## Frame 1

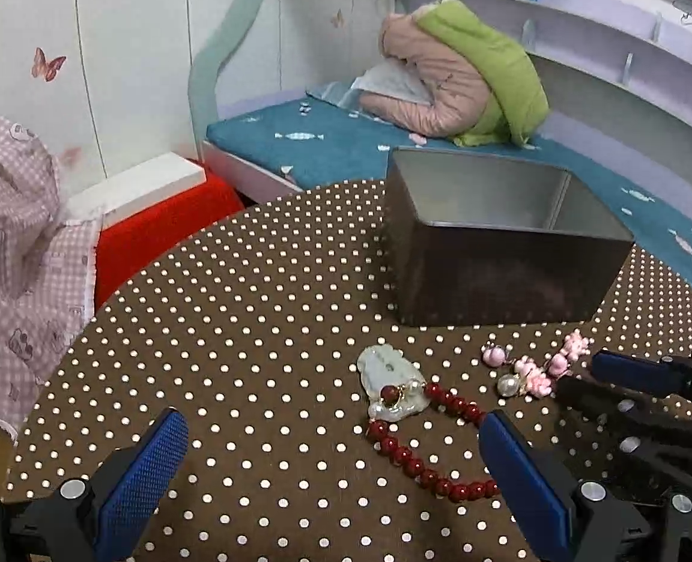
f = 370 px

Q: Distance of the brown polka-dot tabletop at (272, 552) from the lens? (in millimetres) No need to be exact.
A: 112
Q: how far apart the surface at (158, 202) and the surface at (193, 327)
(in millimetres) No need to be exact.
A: 989
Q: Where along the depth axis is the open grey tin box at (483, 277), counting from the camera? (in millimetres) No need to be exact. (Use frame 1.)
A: 183
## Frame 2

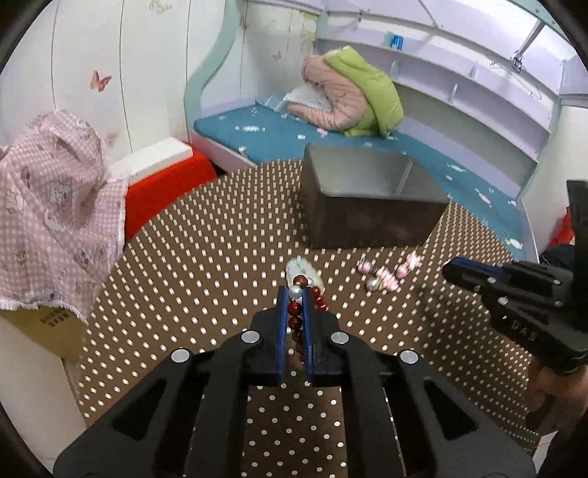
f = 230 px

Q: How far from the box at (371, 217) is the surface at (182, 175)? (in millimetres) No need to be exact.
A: 1085
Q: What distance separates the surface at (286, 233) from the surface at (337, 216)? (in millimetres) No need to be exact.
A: 63
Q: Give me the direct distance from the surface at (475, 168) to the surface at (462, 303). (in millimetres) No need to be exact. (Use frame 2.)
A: 1559
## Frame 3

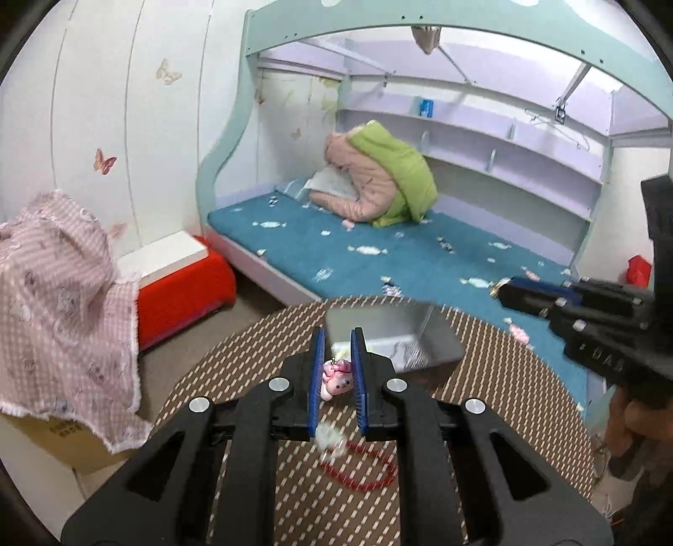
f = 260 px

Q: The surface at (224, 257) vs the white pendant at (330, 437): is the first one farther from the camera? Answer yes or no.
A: yes
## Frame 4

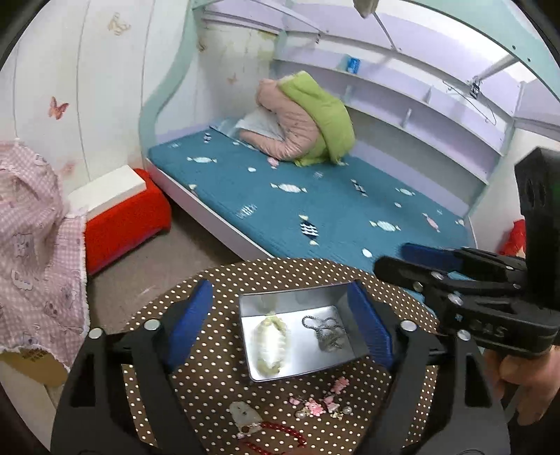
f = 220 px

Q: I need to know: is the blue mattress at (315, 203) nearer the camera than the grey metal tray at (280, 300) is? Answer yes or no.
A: no
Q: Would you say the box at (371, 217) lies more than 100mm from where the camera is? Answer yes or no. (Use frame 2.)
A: yes
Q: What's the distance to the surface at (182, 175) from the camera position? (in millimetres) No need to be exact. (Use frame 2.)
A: 1021
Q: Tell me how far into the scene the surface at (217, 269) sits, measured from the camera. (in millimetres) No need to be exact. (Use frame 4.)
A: 304
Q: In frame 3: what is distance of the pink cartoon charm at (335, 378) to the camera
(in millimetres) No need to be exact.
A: 115
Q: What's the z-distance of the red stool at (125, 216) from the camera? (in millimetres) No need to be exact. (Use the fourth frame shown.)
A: 878
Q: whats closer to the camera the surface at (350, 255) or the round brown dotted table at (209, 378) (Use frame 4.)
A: round brown dotted table at (209, 378)
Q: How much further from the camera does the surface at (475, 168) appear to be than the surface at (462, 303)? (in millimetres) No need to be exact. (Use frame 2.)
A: 966
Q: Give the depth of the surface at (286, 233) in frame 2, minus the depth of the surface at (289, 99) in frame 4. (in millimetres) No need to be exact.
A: -858
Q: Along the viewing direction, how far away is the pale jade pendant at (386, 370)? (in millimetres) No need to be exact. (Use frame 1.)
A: 173
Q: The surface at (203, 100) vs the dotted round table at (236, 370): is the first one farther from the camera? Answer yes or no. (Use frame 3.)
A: yes
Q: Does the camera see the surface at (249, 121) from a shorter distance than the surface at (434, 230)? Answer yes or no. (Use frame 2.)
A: no
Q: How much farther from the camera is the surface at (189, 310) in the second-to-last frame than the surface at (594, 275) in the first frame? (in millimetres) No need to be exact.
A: 897
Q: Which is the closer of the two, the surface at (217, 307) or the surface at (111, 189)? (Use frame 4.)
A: surface at (217, 307)
